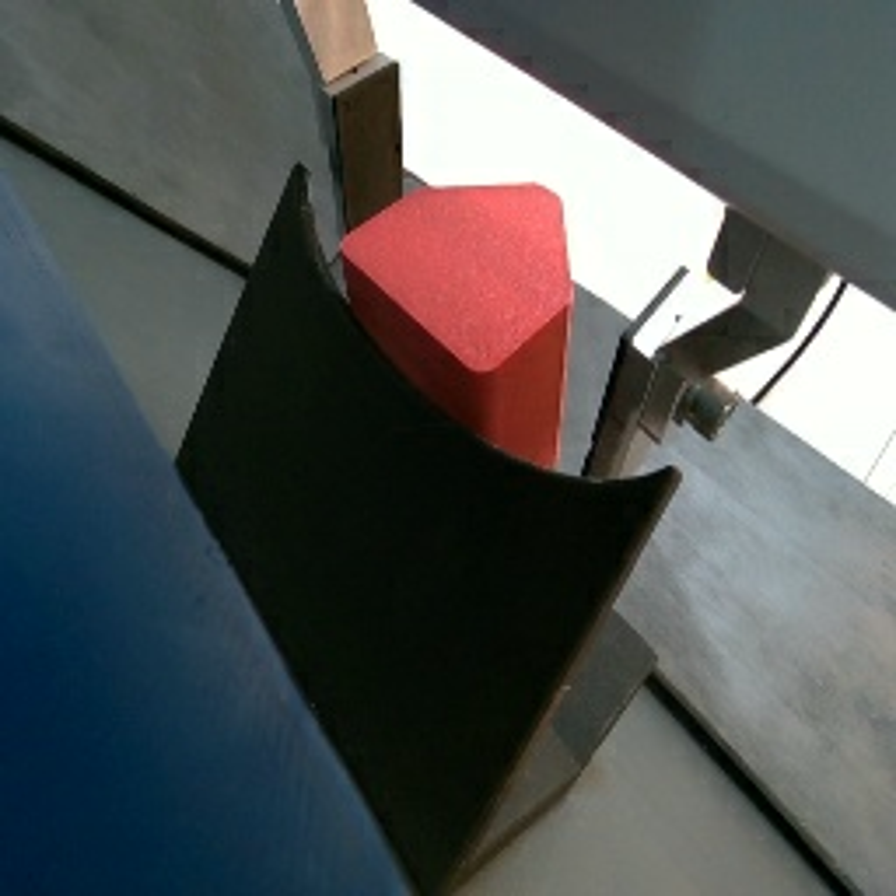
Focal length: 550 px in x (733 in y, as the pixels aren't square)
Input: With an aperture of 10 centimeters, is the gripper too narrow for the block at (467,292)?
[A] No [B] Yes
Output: [A] No
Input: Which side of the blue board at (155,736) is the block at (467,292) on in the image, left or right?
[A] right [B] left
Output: [A] right
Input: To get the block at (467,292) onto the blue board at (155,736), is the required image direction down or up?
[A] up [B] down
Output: [B] down
